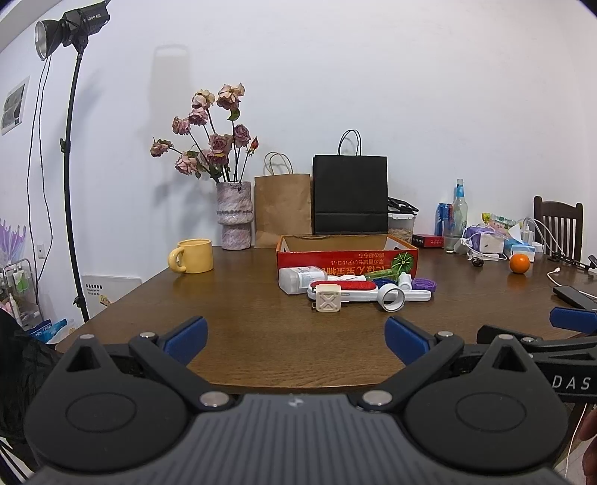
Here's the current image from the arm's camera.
The beige cube at (328, 300) won't move. To reach it, does the black paper bag at (350, 194) go up or down in the image? down
The yellow mug is fixed in place; which horizontal direction should the black paper bag at (350, 194) be shifted to reach it? left
The white bottle stays put; if you carried the orange at (519, 263) there, would you move it right or left across the image? left
To get to the open red cardboard box at (347, 259) in this view, which way must the yellow mug slide, left or right? right
For the purple ridged cap at (424, 284), the stationary target, which direction must the white bottle be moved horizontally in the image? right
